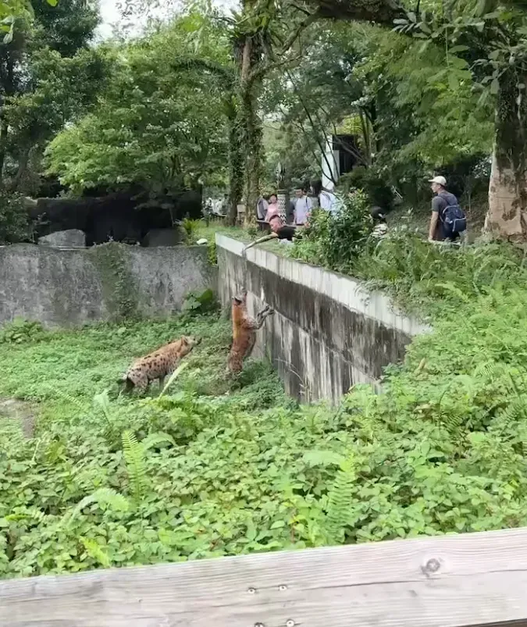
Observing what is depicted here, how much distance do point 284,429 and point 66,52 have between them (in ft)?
57.8

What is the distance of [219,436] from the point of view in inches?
148

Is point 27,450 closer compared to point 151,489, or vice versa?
point 151,489

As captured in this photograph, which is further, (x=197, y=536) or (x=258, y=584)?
(x=197, y=536)

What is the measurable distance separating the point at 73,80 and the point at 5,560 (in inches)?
673

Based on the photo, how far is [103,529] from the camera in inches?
102

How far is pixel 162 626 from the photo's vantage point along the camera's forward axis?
1351 mm

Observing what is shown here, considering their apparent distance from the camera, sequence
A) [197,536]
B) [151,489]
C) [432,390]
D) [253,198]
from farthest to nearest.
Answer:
1. [253,198]
2. [432,390]
3. [151,489]
4. [197,536]

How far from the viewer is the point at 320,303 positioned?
23.9ft

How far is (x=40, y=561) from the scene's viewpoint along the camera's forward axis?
2391 mm

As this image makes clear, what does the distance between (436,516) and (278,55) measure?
11.7 m

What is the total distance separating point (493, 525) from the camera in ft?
7.51

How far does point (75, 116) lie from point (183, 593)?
1837 cm

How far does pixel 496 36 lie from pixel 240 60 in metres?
8.14

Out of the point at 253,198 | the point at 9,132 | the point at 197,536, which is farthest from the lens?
the point at 9,132

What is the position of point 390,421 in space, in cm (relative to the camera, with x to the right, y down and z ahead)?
(66, 56, 361)

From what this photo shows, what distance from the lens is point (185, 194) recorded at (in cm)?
2189

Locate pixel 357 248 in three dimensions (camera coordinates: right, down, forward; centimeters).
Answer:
(94, -65, 695)

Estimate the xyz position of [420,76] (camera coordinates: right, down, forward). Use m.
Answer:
(2.74, -4.14, 12.12)

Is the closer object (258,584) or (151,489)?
(258,584)

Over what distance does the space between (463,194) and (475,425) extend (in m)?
15.4

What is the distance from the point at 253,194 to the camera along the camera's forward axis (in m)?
14.3

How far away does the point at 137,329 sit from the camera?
46.2 ft
